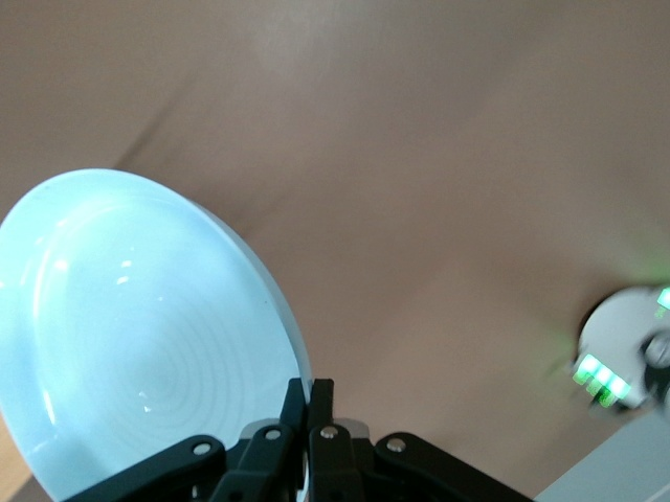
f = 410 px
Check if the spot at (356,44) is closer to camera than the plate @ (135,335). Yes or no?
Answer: no
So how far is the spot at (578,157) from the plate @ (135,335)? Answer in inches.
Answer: 22.7 in
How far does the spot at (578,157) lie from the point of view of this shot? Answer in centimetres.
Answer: It's 54.1 cm away.
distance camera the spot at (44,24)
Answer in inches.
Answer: Looks like 16.7 in.
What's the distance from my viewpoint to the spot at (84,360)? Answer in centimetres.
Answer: Estimated at 17.5 cm.
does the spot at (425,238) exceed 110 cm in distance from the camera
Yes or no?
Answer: no
